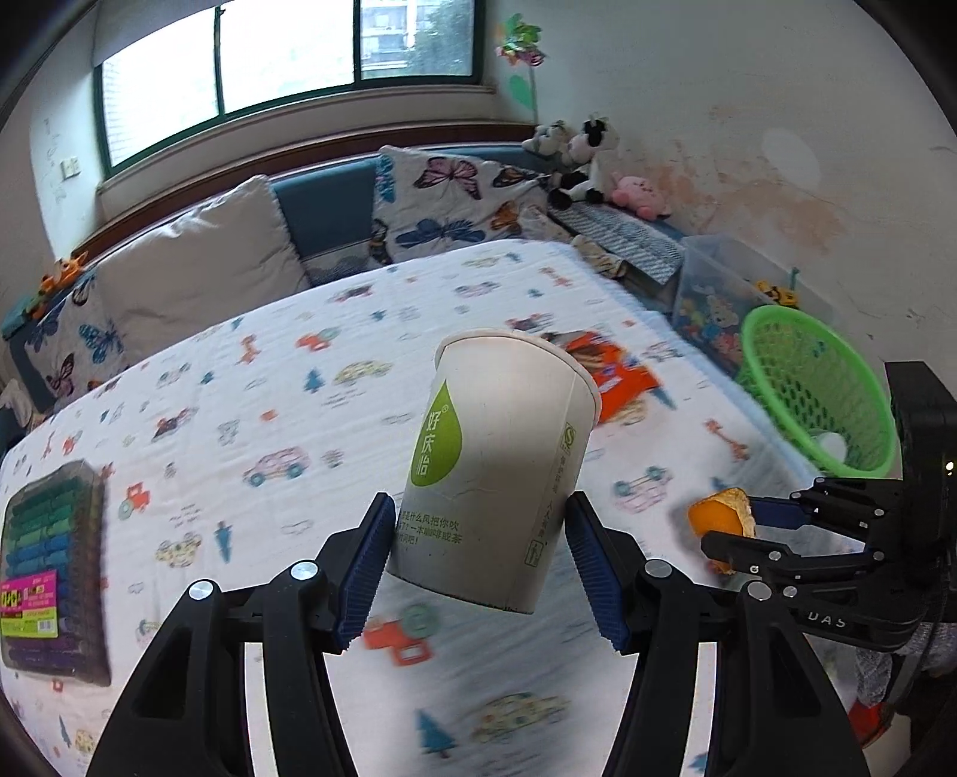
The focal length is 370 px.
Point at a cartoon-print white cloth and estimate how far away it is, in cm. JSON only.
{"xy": [257, 438], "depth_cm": 26.0}
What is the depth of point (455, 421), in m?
0.11
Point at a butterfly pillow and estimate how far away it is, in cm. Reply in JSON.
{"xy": [436, 203], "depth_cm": 96.7}
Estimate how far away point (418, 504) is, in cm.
10.4
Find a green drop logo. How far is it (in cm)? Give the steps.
Position in the image: (440, 438)
Edges: (427, 485), (452, 402)
Apparent span = sqrt((452 - 427)^2 + (485 - 402)^2) = 87 px
Real span ≈ 2.6 cm
Distance from the camera = focal length * real span / apparent span = 370 * 2.6 / 87 = 11.1 cm
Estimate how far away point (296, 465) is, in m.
0.25
